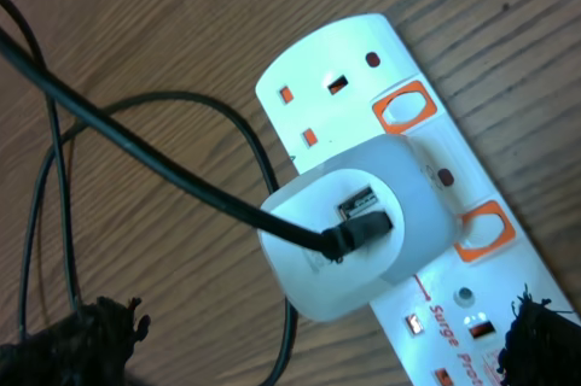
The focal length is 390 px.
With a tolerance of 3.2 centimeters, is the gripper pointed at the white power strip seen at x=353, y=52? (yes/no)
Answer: No
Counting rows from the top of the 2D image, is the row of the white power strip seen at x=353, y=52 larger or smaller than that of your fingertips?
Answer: The row number is smaller for the white power strip seen at x=353, y=52.
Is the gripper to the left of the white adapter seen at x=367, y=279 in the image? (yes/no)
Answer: Yes
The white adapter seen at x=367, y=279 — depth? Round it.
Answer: 12 centimeters, roughly.
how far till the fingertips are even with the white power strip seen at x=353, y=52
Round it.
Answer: It's 10 centimeters.
